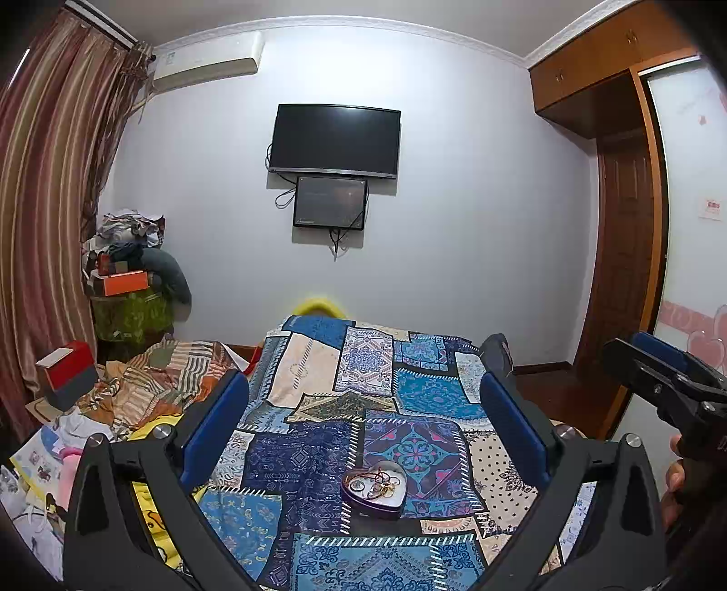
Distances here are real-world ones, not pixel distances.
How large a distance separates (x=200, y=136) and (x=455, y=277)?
1925 millimetres

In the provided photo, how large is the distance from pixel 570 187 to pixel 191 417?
2451 mm

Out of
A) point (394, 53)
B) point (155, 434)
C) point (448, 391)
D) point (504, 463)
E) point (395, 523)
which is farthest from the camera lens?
point (394, 53)

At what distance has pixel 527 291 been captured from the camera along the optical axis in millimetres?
1775

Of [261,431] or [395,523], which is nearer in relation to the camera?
[395,523]

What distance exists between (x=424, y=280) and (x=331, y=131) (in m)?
1.06

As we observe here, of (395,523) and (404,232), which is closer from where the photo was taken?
(395,523)

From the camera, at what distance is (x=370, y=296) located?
1.70m

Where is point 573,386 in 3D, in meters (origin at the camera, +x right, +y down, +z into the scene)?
(1.681, 0.753, 1.687)

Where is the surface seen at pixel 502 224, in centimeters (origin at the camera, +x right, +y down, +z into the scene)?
(91.5, -45.6, 165.8)

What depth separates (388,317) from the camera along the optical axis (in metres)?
1.73

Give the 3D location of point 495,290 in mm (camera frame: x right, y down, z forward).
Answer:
(883, -16, 1750)

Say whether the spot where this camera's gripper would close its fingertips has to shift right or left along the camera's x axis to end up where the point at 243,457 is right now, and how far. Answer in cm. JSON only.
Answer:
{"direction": "left", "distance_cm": 22.1}

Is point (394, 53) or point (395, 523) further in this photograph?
point (394, 53)

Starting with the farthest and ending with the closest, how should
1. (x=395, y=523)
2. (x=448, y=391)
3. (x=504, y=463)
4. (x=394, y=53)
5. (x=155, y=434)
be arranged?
(x=394, y=53)
(x=448, y=391)
(x=504, y=463)
(x=395, y=523)
(x=155, y=434)

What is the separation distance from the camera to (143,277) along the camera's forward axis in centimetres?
117.9

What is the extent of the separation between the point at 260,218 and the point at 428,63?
154.1 cm

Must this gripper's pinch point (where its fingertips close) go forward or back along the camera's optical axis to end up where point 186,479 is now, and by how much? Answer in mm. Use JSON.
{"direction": "back", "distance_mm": 72}

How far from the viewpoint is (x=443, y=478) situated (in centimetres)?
38.6

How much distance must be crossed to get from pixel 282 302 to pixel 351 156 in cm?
95.5

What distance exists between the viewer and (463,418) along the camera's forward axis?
628mm

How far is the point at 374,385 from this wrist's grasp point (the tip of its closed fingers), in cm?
69.2

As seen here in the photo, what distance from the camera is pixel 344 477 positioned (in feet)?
1.16

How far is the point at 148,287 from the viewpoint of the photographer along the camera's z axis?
1245 mm

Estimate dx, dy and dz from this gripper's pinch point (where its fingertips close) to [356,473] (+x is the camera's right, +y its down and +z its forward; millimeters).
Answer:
(-13, 240, 233)

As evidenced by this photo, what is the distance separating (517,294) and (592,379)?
100.3 centimetres

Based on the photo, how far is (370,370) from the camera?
83.6 centimetres
